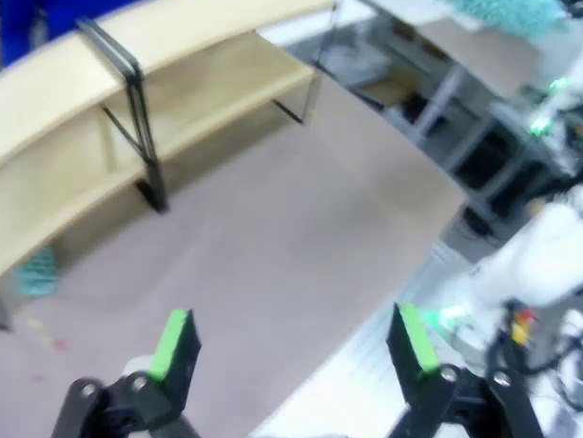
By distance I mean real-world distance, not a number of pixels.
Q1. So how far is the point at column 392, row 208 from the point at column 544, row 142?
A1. About 117.5 centimetres apart.

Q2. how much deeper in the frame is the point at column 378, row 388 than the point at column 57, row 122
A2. 45.0 centimetres, approximately.

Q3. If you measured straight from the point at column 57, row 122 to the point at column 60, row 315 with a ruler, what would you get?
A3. Straight line: 38.4 centimetres.

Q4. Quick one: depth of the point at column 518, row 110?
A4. Approximately 141.1 centimetres.

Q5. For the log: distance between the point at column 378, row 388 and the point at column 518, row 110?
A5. It's about 147.6 centimetres.

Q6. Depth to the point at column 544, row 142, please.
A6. About 131.8 centimetres from the camera.

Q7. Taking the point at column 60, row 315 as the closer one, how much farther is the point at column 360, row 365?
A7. Around 28.7 centimetres, I think.

